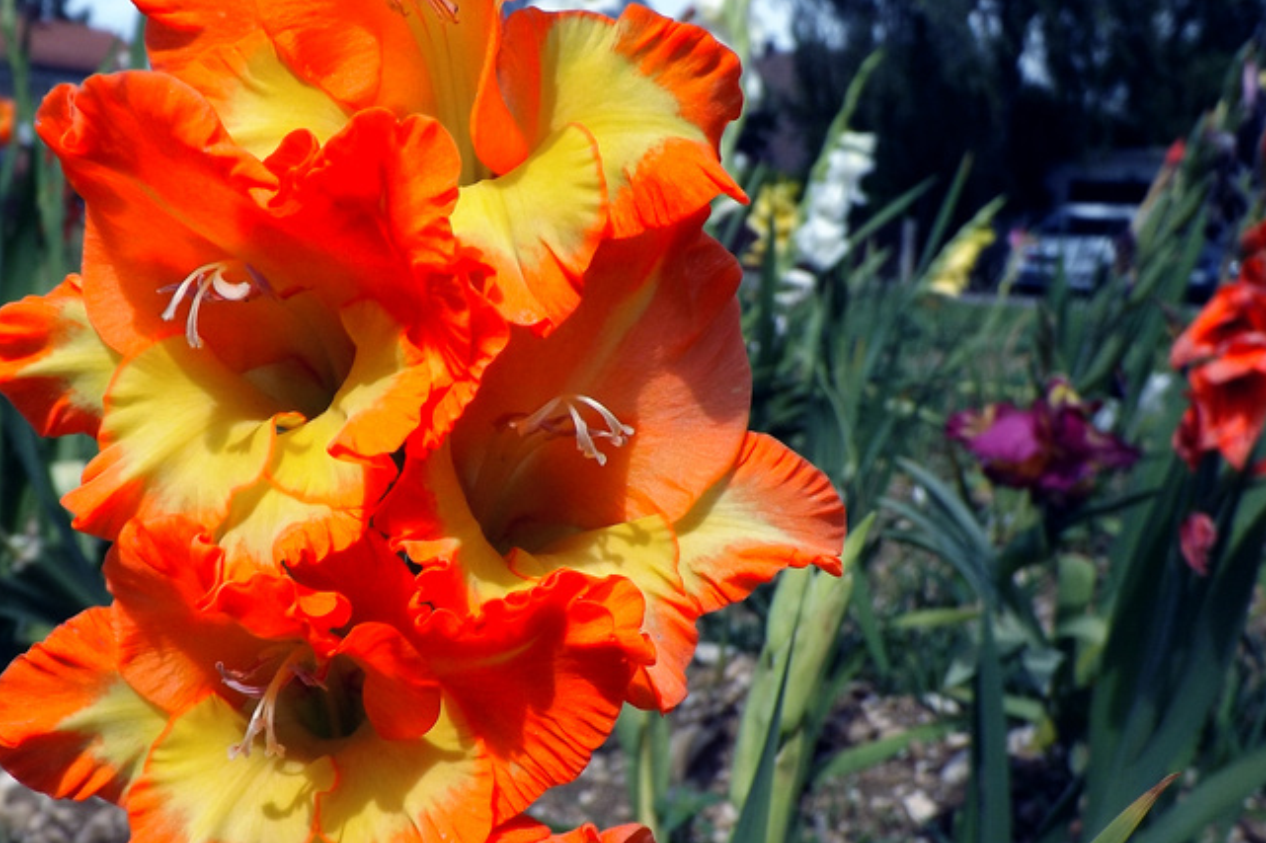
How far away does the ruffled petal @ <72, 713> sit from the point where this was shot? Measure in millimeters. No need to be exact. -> Roughly 334 millimetres.
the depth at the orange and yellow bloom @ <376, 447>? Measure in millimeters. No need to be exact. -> Estimated at 302 millimetres.
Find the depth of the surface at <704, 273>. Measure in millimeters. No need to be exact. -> Roughly 329 millimetres from the viewpoint.
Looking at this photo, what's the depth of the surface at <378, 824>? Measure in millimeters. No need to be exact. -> Looks like 321 millimetres.
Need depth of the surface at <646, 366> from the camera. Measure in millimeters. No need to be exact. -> 332 millimetres, roughly.
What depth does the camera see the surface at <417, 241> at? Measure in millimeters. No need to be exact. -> The surface at <417, 241> sits about 304 millimetres away.
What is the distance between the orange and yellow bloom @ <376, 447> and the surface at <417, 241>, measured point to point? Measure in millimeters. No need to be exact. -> ~33 millimetres
